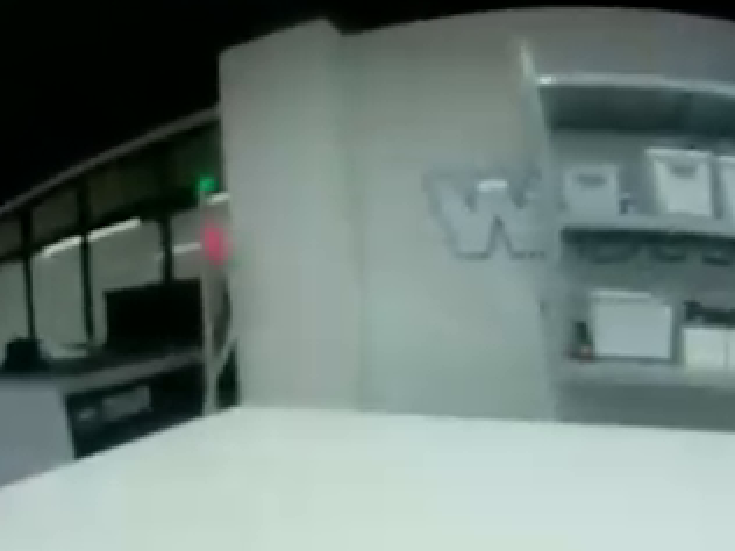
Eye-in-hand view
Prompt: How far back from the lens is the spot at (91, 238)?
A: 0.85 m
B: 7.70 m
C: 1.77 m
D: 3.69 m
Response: D: 3.69 m

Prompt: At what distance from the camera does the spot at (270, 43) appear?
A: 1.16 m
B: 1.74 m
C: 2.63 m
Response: C: 2.63 m

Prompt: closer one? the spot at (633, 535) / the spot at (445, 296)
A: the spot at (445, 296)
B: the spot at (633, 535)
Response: B: the spot at (633, 535)

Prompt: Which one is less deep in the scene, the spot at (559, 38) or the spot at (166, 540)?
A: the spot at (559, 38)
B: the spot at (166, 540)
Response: B: the spot at (166, 540)

